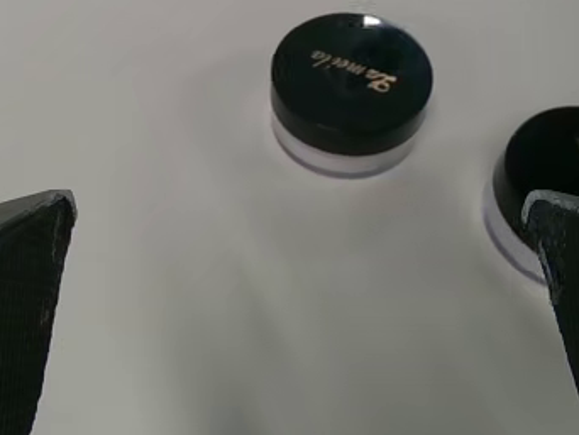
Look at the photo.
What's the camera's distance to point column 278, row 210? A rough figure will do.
Point column 278, row 210 sits about 9 inches away.
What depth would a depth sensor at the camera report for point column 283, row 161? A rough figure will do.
Point column 283, row 161 sits about 9 inches away.
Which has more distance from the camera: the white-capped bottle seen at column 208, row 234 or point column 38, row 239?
I can't answer that: there isn't a white-capped bottle in the photo.
